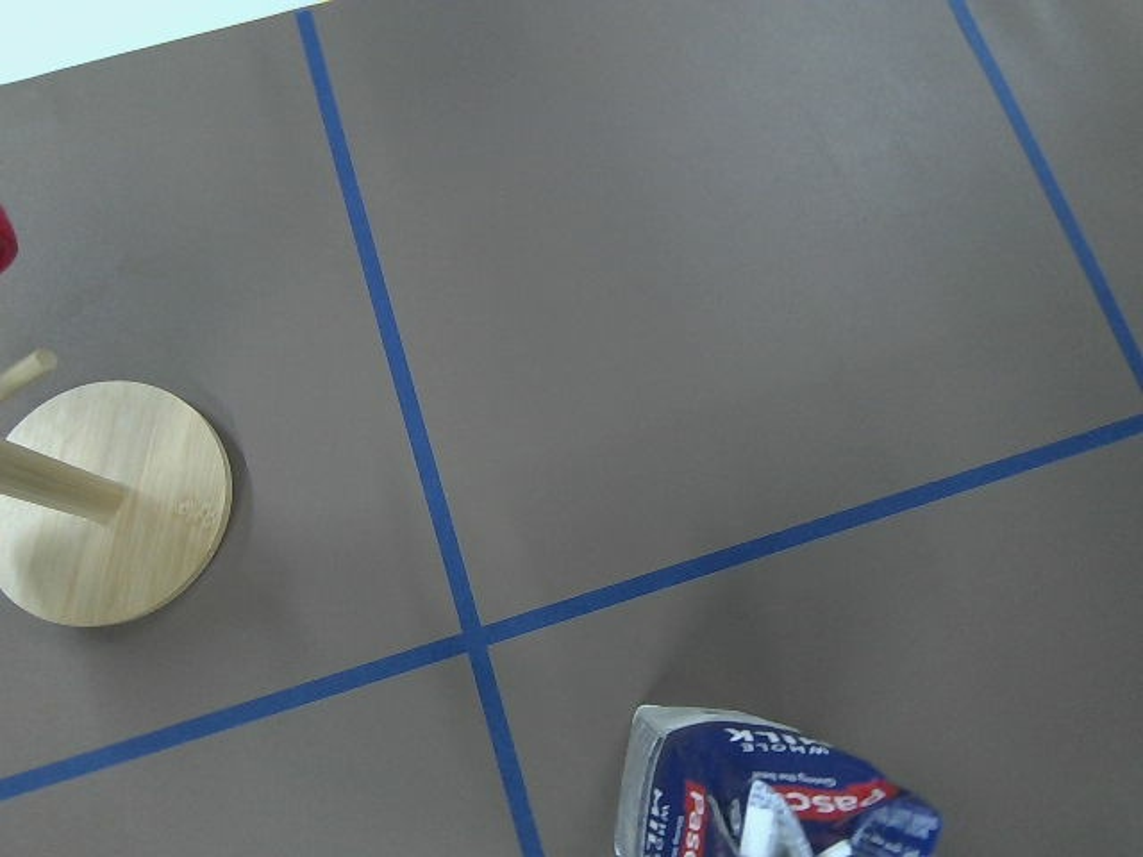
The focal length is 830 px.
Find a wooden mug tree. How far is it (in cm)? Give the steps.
Pixel: (113, 472)
Opposite edges: (116, 382), (116, 622)
Apparent span = 622 - 382 = 240 px
Physical span ≈ 12.5 cm
Depth = focal length · physical span / apparent span = 830 · 12.5 / 240 = 43.2 cm
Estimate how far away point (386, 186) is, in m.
0.488
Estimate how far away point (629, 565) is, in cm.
43.7
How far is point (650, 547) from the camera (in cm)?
44.0
